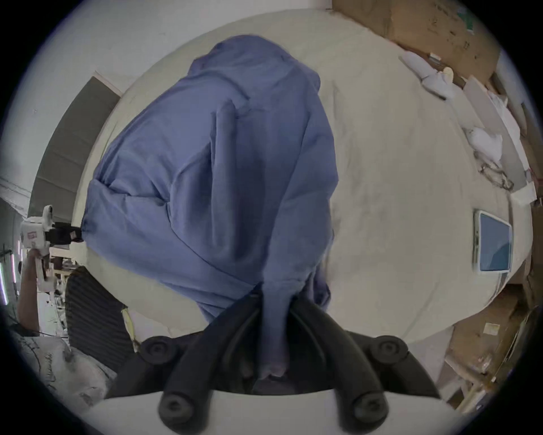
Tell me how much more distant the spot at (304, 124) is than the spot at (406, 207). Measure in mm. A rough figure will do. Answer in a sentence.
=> From the camera, the spot at (304, 124) is more distant than the spot at (406, 207) by 26 mm.
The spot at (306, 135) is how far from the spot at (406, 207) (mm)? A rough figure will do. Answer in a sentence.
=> The spot at (406, 207) and the spot at (306, 135) are 114 mm apart.
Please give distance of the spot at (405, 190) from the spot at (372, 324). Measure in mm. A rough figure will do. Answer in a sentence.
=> The spot at (405, 190) and the spot at (372, 324) are 126 mm apart.
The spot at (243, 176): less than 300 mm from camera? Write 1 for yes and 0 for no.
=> 1
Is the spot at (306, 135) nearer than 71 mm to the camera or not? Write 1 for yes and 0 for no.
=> 0
